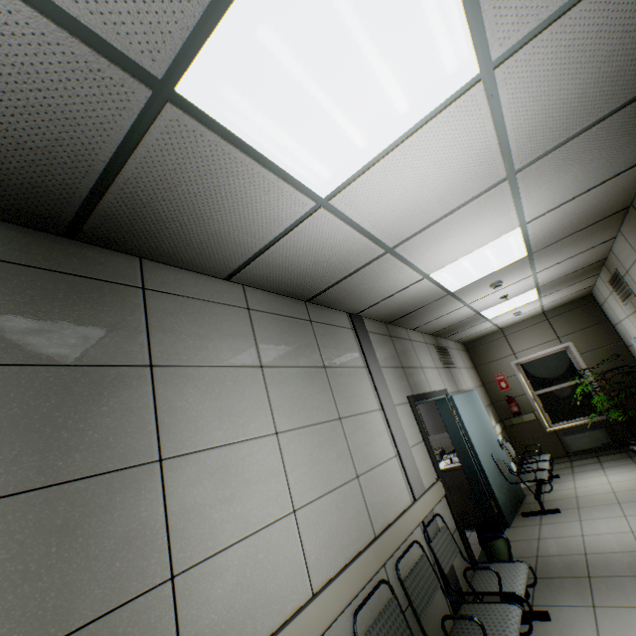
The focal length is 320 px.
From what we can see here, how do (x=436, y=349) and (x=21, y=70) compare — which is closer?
(x=21, y=70)

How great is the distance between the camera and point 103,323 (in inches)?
64.4

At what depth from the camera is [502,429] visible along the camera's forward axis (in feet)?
25.0

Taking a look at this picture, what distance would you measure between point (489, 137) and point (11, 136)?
2.28m

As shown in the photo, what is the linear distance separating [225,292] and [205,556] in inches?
63.8

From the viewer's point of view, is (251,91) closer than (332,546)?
Yes

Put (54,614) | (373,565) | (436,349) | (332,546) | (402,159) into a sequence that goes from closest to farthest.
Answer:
(54,614), (402,159), (332,546), (373,565), (436,349)

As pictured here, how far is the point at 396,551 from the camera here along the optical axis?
256cm

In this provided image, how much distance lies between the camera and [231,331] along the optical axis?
7.52ft

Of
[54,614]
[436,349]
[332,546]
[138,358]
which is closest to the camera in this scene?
[54,614]

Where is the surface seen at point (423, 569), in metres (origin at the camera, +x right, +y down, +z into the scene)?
(0.89, 2.12, 2.68)

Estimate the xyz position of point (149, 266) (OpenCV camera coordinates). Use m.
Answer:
(-1.06, -0.32, 2.00)

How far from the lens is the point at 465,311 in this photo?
5527mm

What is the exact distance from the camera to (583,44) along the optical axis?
58.6 inches

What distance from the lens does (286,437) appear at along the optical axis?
88.9 inches

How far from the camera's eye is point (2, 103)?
1.07 metres

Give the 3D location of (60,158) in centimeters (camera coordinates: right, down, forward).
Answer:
(-105, -65, 129)

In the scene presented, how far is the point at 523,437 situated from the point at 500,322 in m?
2.93

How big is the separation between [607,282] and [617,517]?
3.75 meters

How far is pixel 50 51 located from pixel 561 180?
318cm

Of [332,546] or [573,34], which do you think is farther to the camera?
[332,546]

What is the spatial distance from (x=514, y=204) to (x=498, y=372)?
22.1 feet

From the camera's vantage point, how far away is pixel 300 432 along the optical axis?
239 cm
